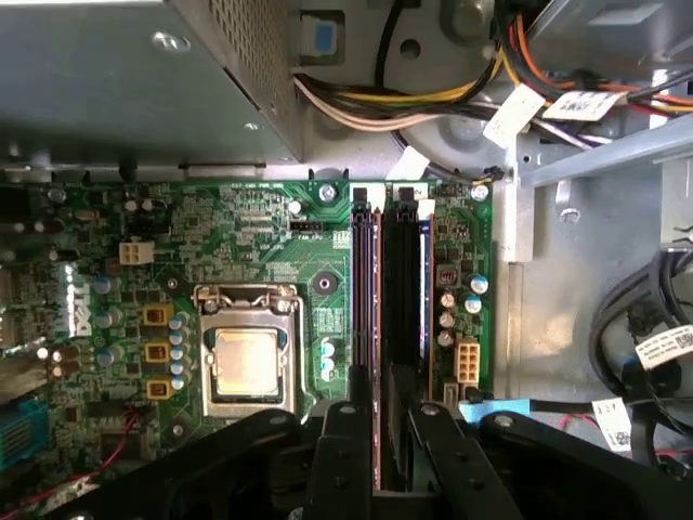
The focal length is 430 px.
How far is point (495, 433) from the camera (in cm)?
10.2
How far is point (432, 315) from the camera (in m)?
0.195
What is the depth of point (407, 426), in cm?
11.7
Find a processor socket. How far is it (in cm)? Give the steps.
Location: (251, 324)
Endpoints: (201, 353), (301, 346)
Apparent size = √((301 − 201)² + (353 − 346)²) = 100 px
True size ≈ 4.9 cm
Distance = focal length × true size / apparent size = 430 × 4.9 / 100 = 21.1 cm
